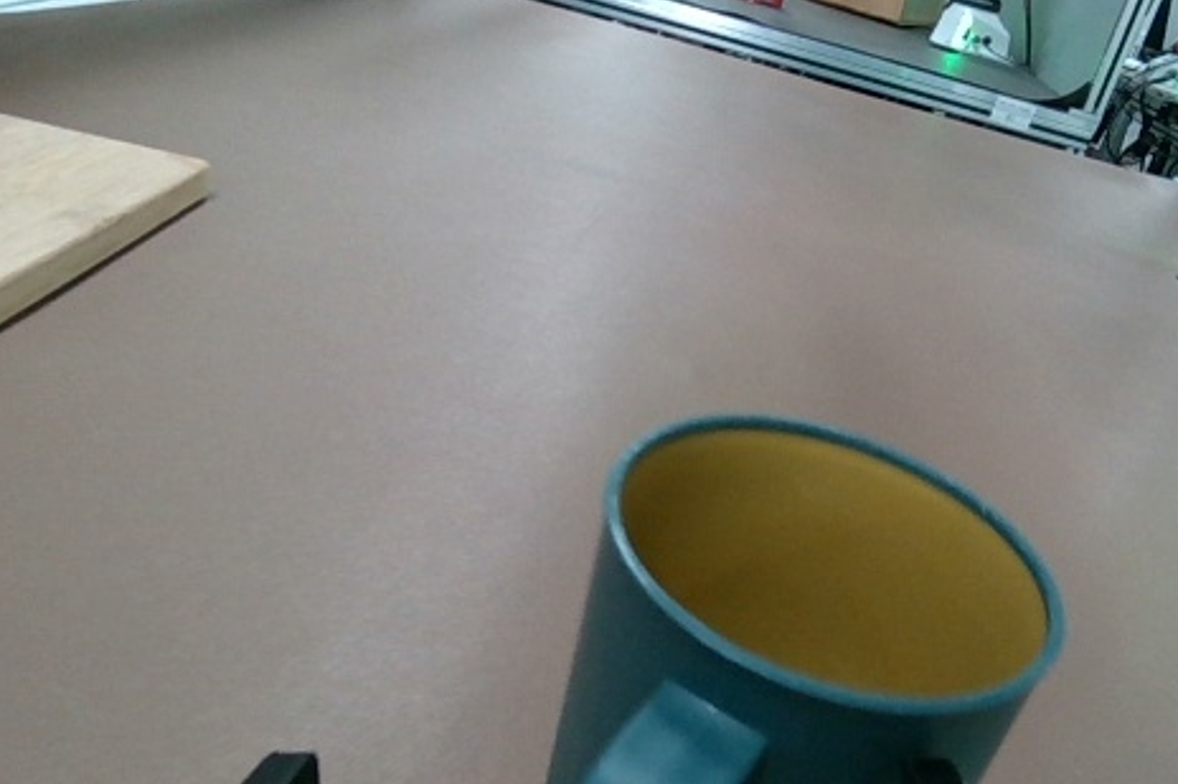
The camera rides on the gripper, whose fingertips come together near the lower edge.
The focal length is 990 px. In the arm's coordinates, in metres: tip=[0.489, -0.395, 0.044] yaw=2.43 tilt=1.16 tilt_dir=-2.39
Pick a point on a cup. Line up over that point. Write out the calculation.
Cup: at (811, 620)
Going straight down, the gripper lands at: (613, 775)
Offset right in the image ≈ 0.040 m
Offset up in the image ≈ 0.045 m
Image right, in the arm's axes = (cos(yaw), sin(yaw)) = (cos(2.43), sin(2.43)) = (-0.757, 0.653)
Image up, in the arm's axes = (-sin(yaw), cos(yaw)) = (-0.653, -0.757)
Move = offset right × image right + offset up × image up = 0.040 × (-0.757, 0.653) + 0.045 × (-0.653, -0.757) = (-0.060, -0.008) m
New position = tip + move = (0.489, -0.395) + (-0.060, -0.008) = (0.429, -0.403) m
Length of the move = √((-0.060)² + (-0.008)²) = 0.061 m
Lined up before the move (within 0.02 m)? 0.061 ≥ 0.02, so no
